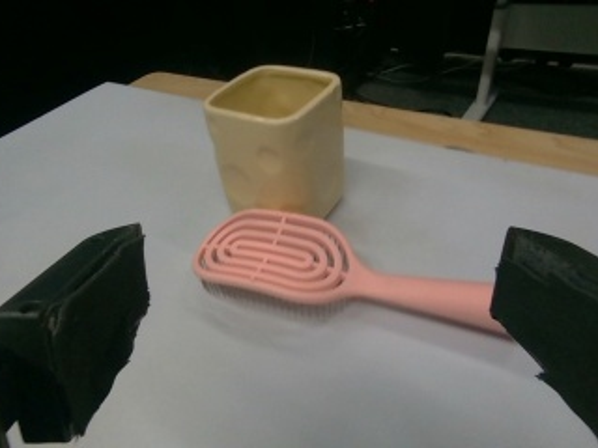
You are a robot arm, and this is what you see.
Question: How much distance separates the camera from the cup (cm)?
Answer: around 27.3 cm

Question: Width of the cup greater than 5.2 cm? Reply YES or NO.
Answer: YES

Question: Estimate the true distance between the brush handle at (x=453, y=301) and the cup at (x=299, y=150). [cm]
Answer: around 13.5 cm

